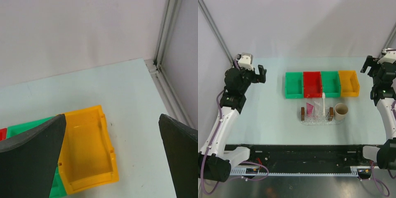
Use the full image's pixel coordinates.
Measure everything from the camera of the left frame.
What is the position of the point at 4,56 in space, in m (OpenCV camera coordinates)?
(-0.285, -0.128, 0.511)

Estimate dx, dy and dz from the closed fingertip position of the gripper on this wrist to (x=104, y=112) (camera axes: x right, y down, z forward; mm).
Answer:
(4, 24, 352)

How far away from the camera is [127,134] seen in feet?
1.472

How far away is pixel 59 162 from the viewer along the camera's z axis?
1.160 ft

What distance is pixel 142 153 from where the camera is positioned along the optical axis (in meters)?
0.414

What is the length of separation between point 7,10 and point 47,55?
0.504ft

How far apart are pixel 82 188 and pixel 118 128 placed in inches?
7.00

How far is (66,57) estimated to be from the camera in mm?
549

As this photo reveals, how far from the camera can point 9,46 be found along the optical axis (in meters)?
0.486

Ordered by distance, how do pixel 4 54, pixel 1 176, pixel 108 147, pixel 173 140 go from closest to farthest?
pixel 1 176
pixel 173 140
pixel 108 147
pixel 4 54

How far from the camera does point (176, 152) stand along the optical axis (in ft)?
0.345

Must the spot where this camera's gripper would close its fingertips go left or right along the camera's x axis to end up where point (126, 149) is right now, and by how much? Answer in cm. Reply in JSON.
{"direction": "right", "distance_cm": 6.0}

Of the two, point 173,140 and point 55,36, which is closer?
point 173,140

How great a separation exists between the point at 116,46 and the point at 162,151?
1.178 ft

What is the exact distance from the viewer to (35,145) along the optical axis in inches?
3.79

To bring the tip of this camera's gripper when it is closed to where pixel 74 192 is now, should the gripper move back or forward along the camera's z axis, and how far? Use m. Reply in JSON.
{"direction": "forward", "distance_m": 0.212}

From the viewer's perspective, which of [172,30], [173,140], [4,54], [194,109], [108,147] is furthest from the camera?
[4,54]

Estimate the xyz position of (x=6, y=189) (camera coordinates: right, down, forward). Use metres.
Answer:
(-0.041, 0.040, 0.075)

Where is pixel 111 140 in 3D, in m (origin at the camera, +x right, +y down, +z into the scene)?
(0.035, 0.116, 0.446)

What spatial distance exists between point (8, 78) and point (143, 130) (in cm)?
48.6

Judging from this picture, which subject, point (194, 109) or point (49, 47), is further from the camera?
point (49, 47)

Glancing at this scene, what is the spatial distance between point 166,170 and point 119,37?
1.346 feet

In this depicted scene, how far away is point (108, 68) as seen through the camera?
60.0 cm

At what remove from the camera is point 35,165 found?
97 mm

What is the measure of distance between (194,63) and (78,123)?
34.0 centimetres

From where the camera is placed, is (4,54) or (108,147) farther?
(4,54)

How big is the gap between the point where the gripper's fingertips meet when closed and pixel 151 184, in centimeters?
31.0
